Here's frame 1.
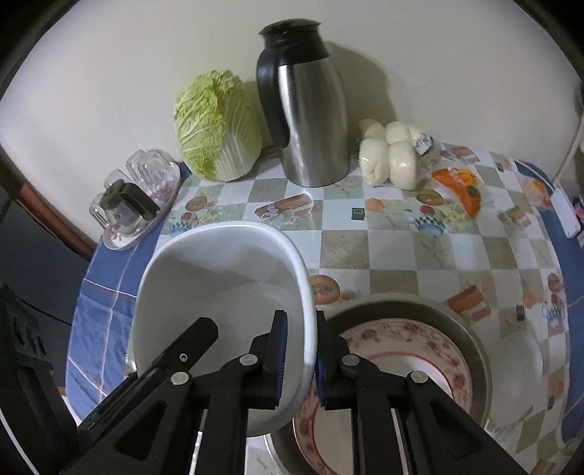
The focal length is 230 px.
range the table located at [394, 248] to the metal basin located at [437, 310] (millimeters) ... 120
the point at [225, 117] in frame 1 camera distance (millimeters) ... 281
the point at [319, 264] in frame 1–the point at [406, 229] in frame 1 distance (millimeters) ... 140
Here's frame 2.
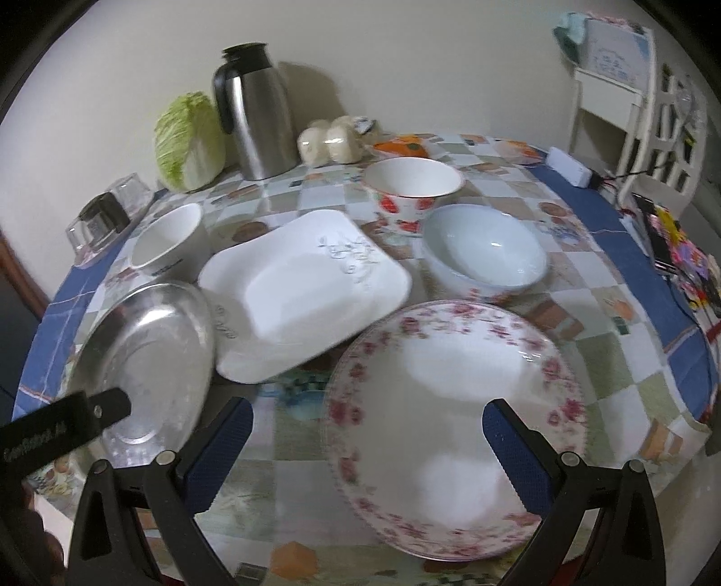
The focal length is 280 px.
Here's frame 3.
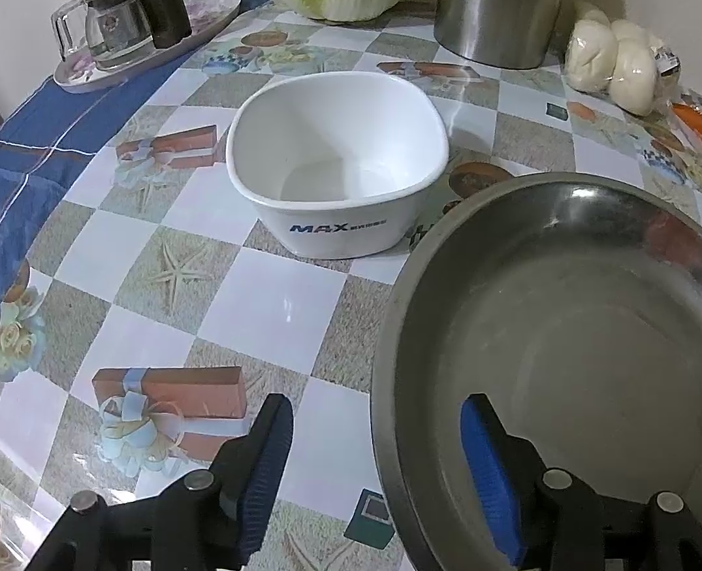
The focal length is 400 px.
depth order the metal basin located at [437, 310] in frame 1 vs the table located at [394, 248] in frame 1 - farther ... table
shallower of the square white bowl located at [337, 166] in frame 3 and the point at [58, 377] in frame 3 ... point at [58, 377] in frame 3
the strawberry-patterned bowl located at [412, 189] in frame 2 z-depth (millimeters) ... 331
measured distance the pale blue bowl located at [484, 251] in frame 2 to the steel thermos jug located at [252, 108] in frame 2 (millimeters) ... 434
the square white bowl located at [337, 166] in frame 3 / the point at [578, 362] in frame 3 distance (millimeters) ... 189
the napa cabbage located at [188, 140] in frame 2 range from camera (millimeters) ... 355
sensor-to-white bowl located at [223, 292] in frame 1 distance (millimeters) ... 164
